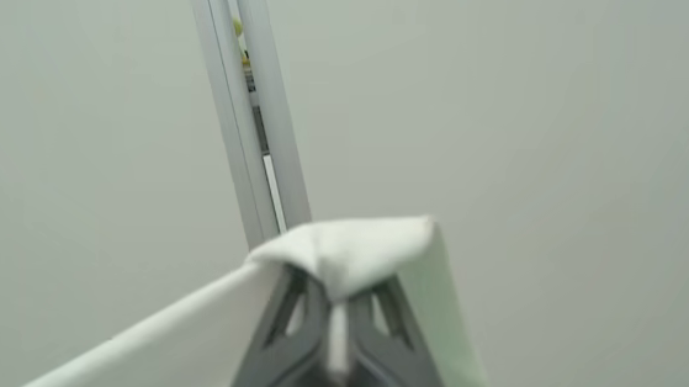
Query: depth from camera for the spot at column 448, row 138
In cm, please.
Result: Approximately 64.0 cm.
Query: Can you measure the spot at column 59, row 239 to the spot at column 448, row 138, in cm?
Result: About 45.5 cm, straight-line.
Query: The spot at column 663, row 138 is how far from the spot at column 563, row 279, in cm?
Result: Approximately 17.3 cm.
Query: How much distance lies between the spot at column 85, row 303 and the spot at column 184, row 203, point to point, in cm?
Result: That's roughly 17.1 cm.
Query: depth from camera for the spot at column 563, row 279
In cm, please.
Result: That's 63.5 cm.
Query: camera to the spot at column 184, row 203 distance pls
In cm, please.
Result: Its depth is about 67.6 cm.
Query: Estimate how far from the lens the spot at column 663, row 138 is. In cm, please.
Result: The depth is 60.8 cm.
